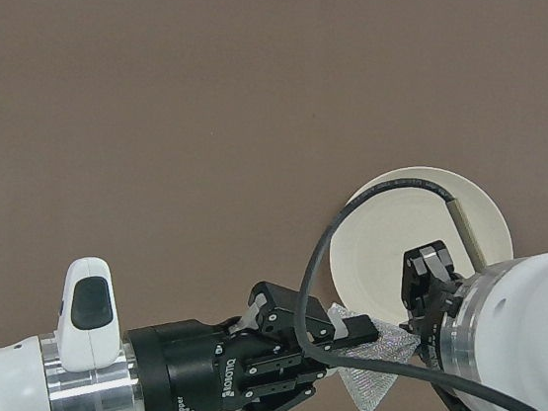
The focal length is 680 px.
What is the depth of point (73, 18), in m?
0.892
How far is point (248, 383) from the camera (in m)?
0.472
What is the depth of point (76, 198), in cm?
87.4
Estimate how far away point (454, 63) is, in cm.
88.6
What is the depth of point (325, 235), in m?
0.853
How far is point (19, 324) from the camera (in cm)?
84.4
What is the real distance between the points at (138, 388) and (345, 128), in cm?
56.0
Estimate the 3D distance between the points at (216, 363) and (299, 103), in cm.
52.9
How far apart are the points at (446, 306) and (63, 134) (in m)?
0.691
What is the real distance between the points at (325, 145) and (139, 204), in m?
0.252
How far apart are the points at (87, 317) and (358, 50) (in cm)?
60.8
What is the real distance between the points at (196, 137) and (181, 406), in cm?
52.7
